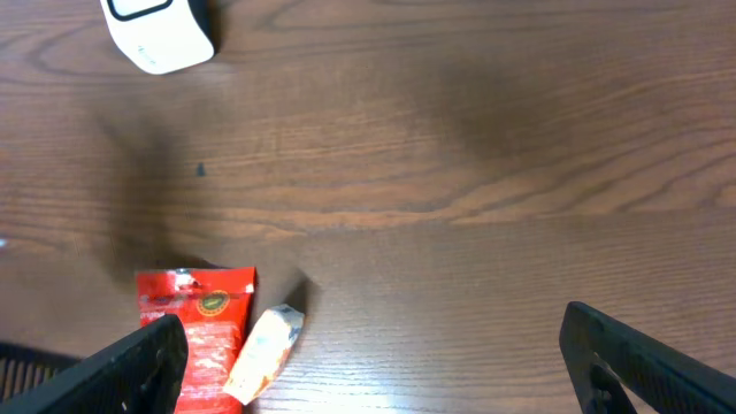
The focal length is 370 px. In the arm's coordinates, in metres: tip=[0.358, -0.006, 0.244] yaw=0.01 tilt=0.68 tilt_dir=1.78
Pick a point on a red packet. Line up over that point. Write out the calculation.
Red packet: at (202, 294)
Where the gripper would land: (409, 309)
Offset right in the image ~ -0.192 m
Offset up in the image ~ 0.011 m
Image right, in the arm's axes = (cos(yaw), sin(yaw)) = (cos(0.01), sin(0.01)) = (1.000, 0.010)
Image up, in the arm's axes = (-sin(yaw), cos(yaw)) = (-0.010, 1.000)
Move = offset right * image right + offset up * image up = -0.192 * (1.000, 0.010) + 0.011 * (-0.010, 1.000) = (-0.192, 0.009) m
Target = tip + move = (0.358, -0.006) + (-0.192, 0.009) = (0.166, 0.003) m
Distance to move = sqrt((-0.192)**2 + 0.009**2) = 0.192 m
Lined up already (within 0.02 m)? 0.192 >= 0.02, so no
